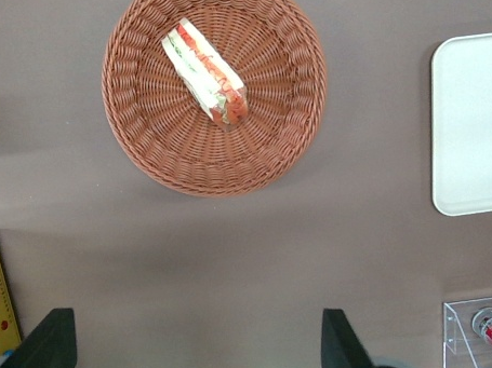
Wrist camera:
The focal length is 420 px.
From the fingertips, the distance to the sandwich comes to 381 millimeters.
